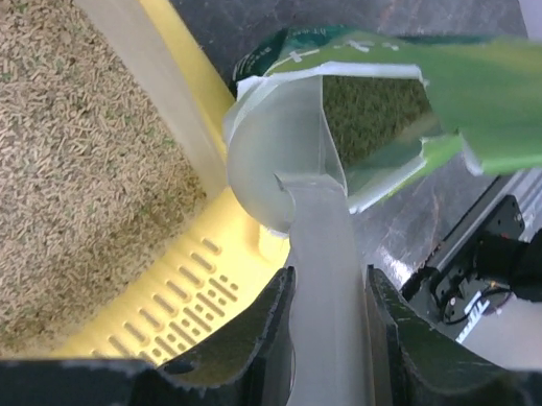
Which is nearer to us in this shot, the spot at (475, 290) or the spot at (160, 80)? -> spot at (160, 80)
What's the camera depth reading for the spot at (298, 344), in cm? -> 11.6
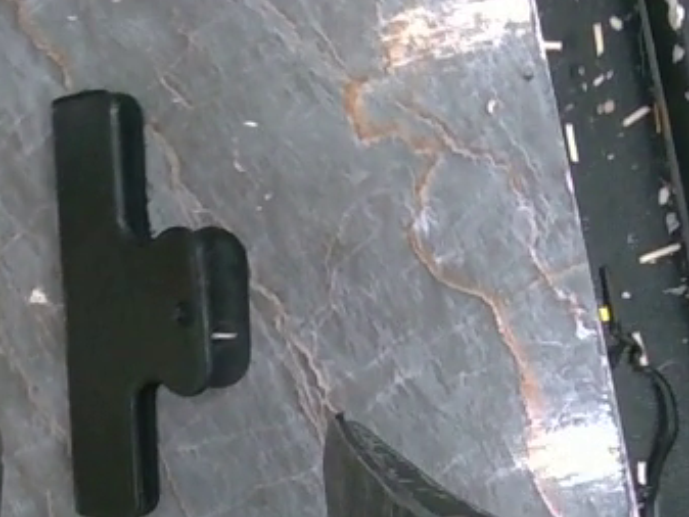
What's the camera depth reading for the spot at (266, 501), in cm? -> 20.5
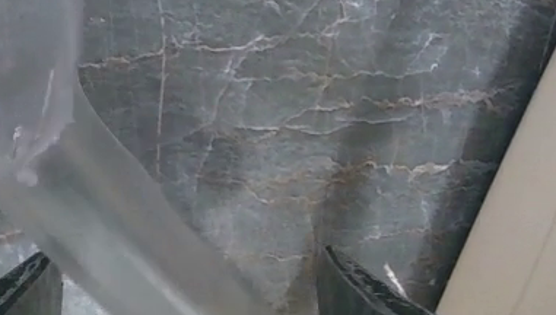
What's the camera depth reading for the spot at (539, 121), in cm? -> 19.4
